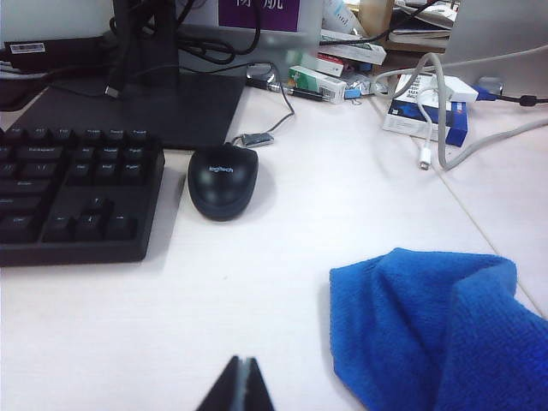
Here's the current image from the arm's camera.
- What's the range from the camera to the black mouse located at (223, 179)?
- 32.3 centimetres
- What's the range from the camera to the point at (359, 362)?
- 22.5 centimetres
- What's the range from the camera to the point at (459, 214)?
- 36.2 centimetres
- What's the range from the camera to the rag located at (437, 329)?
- 22.2 centimetres
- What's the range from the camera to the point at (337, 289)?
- 25.6 centimetres
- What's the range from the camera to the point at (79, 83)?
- 50.6 centimetres
